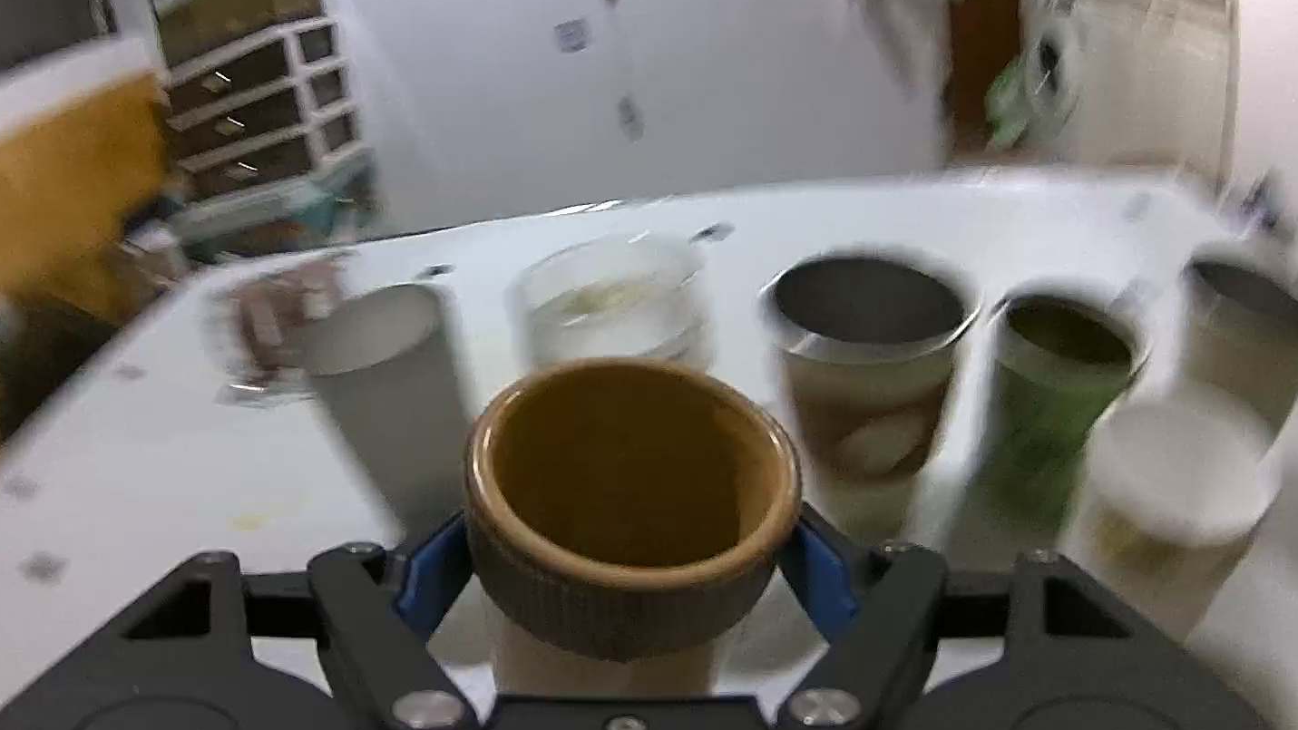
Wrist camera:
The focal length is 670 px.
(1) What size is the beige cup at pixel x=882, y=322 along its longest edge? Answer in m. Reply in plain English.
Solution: In the real world, the longest dimension of the beige cup at pixel x=882, y=322 is about 0.102 m.
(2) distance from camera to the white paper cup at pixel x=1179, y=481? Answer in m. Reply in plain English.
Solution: The white paper cup at pixel x=1179, y=481 lies at roughly 0.140 m from the camera.
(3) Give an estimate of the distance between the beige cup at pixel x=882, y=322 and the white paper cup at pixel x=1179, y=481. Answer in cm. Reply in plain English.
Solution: The segment joining the beige cup at pixel x=882, y=322 and the white paper cup at pixel x=1179, y=481 has a length of 14.7 cm.
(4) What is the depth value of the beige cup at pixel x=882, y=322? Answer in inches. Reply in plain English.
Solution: From where the picture was taken, the beige cup at pixel x=882, y=322 is about 10.6 in away.
